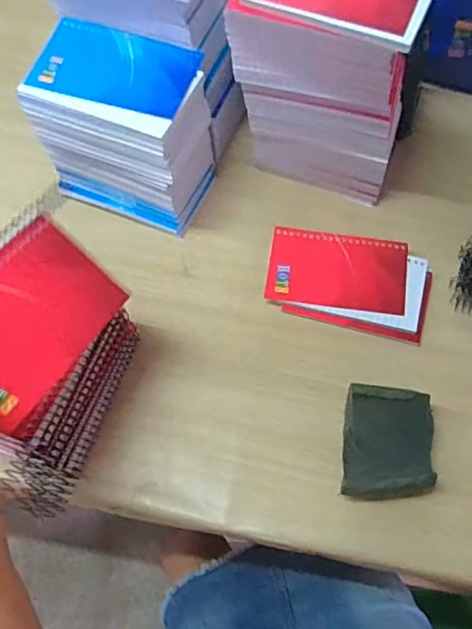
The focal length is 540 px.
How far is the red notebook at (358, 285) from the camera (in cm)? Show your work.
Edges: (267, 265), (428, 297)
True size ≈ 15.8 cm
Apparent size = √((428 − 267)² + (297 − 265)²) = 164 px
Depth = focal length × true size ÷ apparent size = 540 × 15.8 ÷ 164 = 52.0 cm
